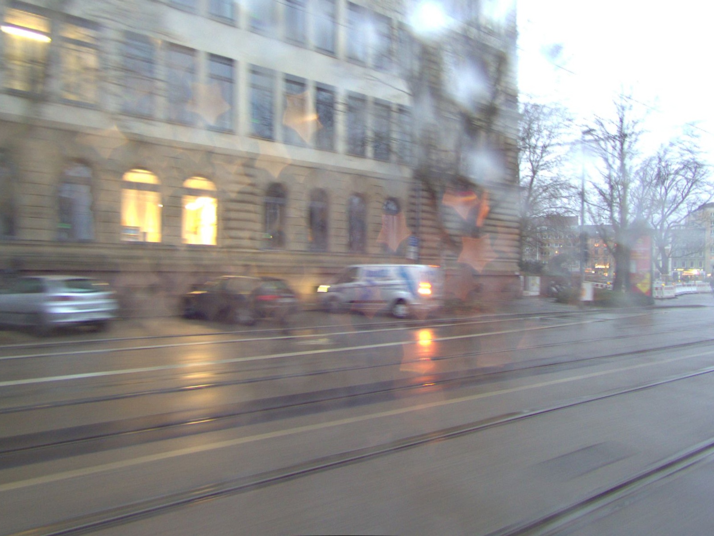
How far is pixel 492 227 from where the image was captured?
1073 inches

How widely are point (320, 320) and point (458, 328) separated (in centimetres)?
694

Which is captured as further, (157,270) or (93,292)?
(157,270)

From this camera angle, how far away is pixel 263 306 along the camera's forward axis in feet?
42.1

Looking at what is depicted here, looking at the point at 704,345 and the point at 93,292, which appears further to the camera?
the point at 93,292

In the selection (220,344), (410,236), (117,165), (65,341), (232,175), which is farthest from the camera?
(410,236)

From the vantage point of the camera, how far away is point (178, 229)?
1758 cm

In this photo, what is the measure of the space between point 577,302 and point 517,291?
5908 mm

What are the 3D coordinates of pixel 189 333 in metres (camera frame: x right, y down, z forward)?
(-4.19, 1.57, 10.87)

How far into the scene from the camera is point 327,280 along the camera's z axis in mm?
17626

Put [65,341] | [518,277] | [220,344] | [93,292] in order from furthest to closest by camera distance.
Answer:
[518,277] > [93,292] > [65,341] > [220,344]

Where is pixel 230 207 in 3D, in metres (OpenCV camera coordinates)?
(-5.38, -2.46, 18.65)

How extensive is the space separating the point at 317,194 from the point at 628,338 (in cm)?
1441

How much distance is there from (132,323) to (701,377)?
1251 centimetres

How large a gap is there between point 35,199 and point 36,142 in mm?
1886

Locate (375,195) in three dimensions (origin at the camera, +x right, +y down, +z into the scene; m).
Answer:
(0.97, -3.62, 23.01)

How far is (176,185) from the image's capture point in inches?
691

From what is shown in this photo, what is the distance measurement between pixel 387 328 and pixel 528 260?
921 inches

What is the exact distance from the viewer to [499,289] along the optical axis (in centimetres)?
2732

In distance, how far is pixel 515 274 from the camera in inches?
1113

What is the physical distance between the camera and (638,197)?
24585mm

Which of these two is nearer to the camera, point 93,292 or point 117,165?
point 93,292

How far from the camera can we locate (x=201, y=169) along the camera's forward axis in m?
18.3
